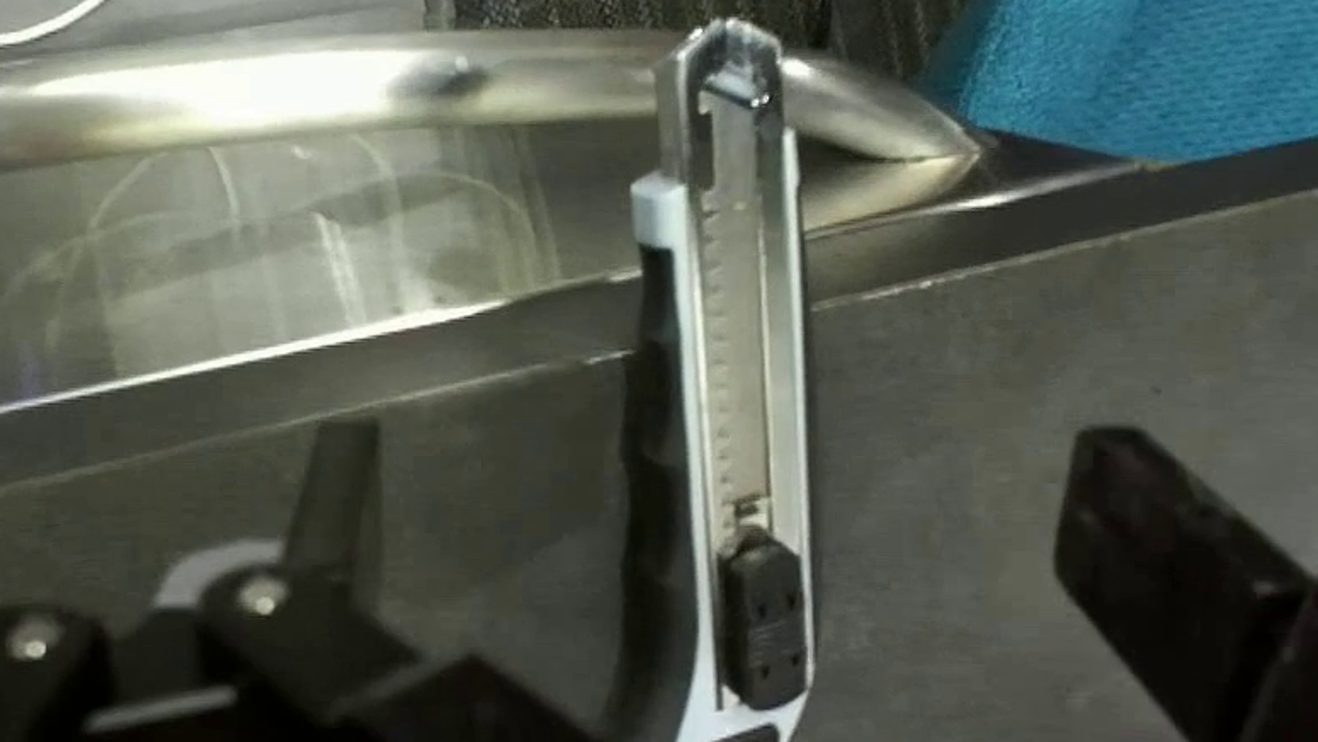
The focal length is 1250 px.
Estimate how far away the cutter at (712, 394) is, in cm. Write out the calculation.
Physical span ≈ 3.6 cm
Edges: (626, 391), (807, 399)
Span in the image = √((807 − 626)² + (399 − 391)²) = 181 px
Depth = focal length × physical span / span in the image = 1250 × 3.6 / 181 = 24.9 cm
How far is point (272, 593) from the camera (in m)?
0.113
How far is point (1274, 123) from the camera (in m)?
0.924
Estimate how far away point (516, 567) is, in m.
0.255
